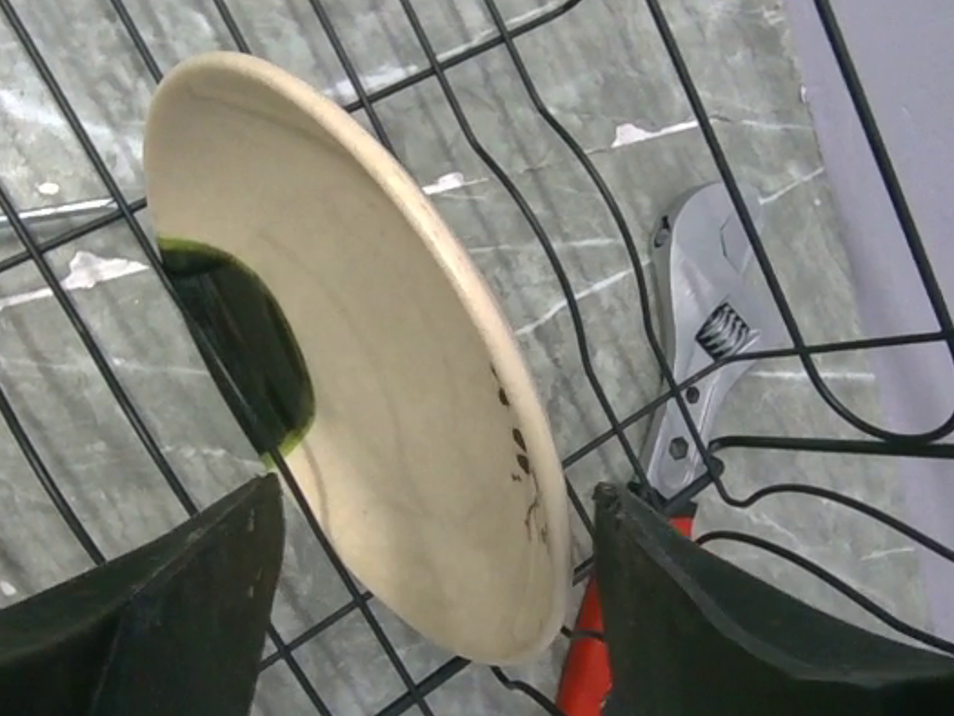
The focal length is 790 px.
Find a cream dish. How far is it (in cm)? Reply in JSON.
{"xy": [369, 386], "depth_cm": 20.1}
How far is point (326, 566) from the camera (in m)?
0.258
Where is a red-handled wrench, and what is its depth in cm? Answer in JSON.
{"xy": [584, 702], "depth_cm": 27.9}
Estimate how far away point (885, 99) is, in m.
0.308
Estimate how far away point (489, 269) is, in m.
0.279
